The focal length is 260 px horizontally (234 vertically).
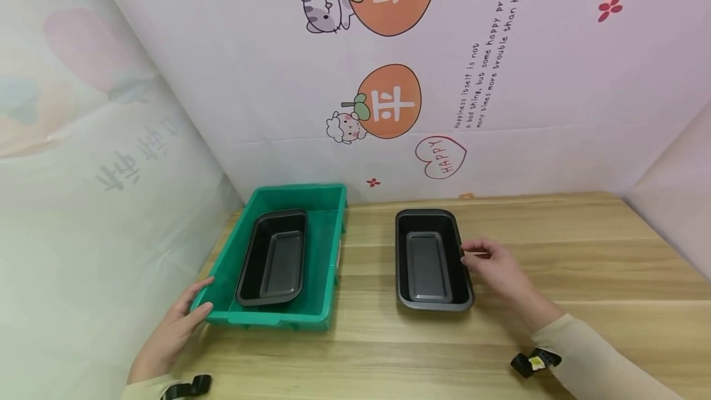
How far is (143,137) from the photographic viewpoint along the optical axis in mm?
470

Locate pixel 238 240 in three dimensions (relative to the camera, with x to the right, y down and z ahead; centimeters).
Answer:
(-24.5, 10.1, 58.8)

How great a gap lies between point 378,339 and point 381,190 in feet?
1.260

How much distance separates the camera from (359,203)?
0.735 m

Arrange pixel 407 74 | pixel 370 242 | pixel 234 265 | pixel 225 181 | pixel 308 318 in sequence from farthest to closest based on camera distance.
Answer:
pixel 225 181 > pixel 370 242 > pixel 234 265 > pixel 407 74 > pixel 308 318

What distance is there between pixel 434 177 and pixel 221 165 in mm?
542

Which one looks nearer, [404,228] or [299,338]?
[299,338]

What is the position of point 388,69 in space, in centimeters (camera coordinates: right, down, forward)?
(7.0, -25.6, 46.8)

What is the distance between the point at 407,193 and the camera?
69.8 cm

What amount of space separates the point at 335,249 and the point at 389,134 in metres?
0.294

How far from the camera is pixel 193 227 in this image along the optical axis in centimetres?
61.9

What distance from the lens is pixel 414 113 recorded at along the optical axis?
0.529 m

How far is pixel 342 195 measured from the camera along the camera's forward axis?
2.076 feet

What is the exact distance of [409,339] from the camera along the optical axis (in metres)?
0.453

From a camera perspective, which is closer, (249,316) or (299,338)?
(249,316)

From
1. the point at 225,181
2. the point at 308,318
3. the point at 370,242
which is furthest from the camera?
the point at 225,181

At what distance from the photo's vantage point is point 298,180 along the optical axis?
0.690 metres

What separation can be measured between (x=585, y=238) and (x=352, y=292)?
0.522m

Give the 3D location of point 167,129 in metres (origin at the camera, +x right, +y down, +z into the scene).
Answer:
(-0.360, -0.154, 0.525)

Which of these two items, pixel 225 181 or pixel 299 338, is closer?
pixel 299 338

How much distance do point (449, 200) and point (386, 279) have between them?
29.9 centimetres

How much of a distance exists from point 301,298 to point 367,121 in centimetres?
42.6

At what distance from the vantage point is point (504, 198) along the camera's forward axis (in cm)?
67.2
